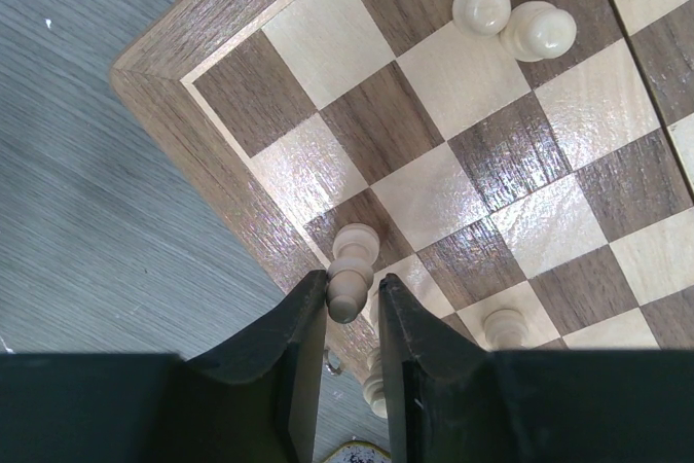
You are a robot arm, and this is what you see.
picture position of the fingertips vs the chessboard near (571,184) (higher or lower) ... lower
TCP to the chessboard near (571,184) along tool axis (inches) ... 0.8
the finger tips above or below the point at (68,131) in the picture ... below
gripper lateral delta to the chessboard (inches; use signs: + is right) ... +2.9
